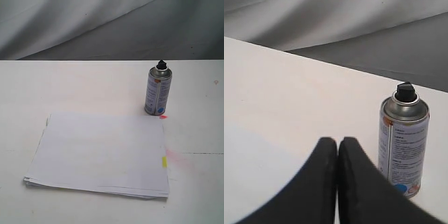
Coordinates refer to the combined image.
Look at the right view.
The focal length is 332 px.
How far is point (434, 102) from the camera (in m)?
0.676
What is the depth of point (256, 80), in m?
0.776
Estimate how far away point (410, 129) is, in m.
0.404
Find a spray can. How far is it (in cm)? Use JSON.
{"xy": [403, 150], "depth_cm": 42.1}
